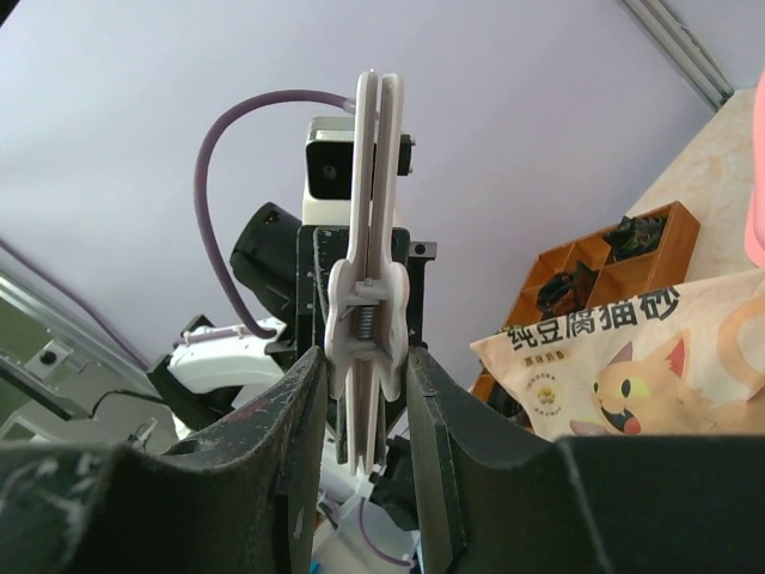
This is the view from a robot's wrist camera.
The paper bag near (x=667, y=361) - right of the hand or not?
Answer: Yep
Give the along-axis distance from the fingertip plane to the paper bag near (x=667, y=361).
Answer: It's 9 cm.
